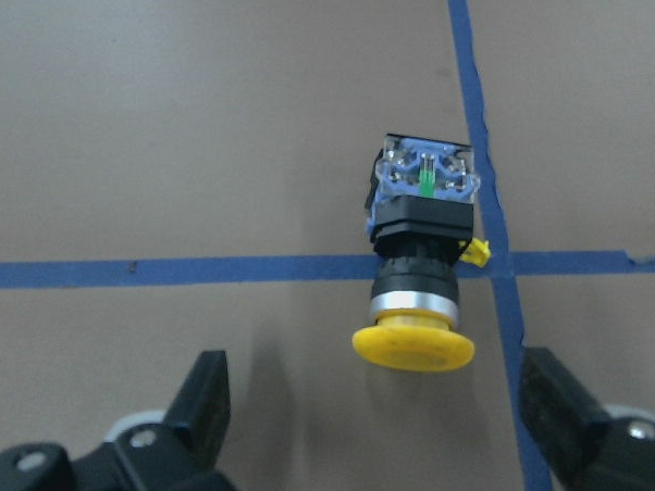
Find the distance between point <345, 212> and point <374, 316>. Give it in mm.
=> 51
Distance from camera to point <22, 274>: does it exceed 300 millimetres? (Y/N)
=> N
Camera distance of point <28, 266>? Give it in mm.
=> 183
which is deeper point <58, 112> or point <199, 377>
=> point <58, 112>
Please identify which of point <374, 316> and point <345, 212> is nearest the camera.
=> point <374, 316>
